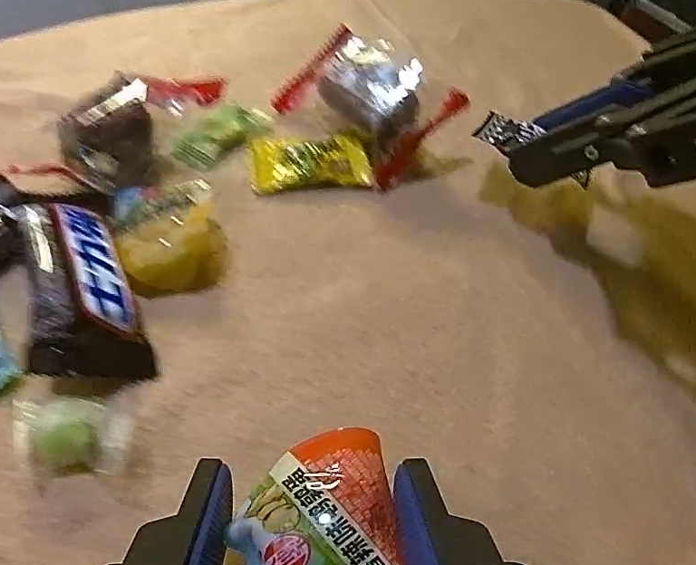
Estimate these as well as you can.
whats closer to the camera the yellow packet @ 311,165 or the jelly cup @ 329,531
The jelly cup.
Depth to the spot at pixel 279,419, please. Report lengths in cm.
15.5cm.
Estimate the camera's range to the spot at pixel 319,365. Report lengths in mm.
170mm.
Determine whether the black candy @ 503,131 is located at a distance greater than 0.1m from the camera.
Yes.
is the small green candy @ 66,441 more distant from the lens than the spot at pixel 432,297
No.
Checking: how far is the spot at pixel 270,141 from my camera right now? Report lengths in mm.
228mm.
